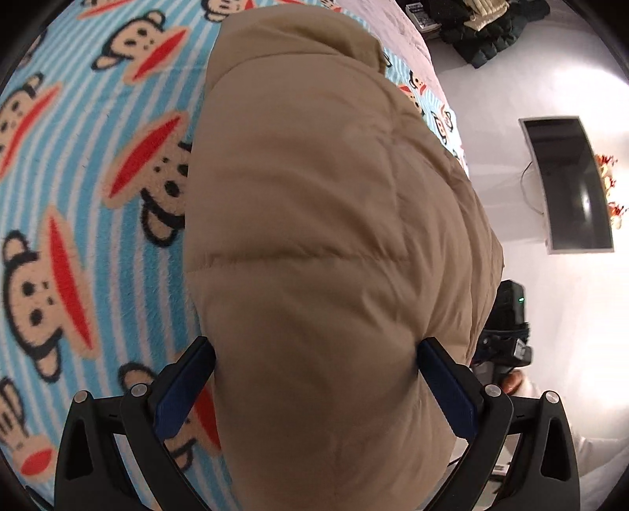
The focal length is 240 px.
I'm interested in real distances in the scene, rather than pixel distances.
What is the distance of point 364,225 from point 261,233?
3.6cm

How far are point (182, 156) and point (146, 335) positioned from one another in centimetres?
10.8

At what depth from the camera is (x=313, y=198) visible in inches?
3.19

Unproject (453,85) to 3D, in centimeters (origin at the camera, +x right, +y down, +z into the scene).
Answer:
(90.6, -122.0, 107.1)

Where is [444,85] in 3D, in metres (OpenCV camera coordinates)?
(0.862, -1.236, 1.116)

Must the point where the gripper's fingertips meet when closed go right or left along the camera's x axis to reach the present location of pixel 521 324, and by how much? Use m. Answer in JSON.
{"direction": "right", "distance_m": 0.263}

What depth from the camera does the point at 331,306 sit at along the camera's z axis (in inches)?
3.14

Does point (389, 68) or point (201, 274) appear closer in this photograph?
point (201, 274)

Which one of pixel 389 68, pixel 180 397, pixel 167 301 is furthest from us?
pixel 389 68

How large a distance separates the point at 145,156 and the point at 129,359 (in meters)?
0.116

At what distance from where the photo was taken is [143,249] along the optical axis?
0.108m

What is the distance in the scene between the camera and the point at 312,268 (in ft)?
0.265

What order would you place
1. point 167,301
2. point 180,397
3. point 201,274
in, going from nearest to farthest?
point 180,397
point 201,274
point 167,301

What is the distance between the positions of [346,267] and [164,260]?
0.330 feet

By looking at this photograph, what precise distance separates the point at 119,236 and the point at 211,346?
0.257 ft

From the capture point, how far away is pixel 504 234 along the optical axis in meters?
0.966

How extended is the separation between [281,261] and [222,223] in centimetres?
2.9

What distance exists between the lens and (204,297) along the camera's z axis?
9.3 cm

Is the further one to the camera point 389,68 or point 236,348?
point 389,68

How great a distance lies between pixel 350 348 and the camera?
0.080 metres

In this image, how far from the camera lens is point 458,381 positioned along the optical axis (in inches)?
2.75

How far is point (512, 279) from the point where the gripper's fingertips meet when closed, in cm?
127.6

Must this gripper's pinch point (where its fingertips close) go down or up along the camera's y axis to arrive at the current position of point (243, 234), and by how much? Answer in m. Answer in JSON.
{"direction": "up", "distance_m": 0.047}

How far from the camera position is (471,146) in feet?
3.482

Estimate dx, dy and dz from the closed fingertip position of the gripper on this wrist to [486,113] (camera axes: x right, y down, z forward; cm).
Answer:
(101.0, -95.6, 82.3)

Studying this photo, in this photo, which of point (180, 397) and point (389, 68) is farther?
point (389, 68)

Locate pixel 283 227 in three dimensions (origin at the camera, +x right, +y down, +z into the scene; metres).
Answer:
(-0.011, -0.014, 0.081)
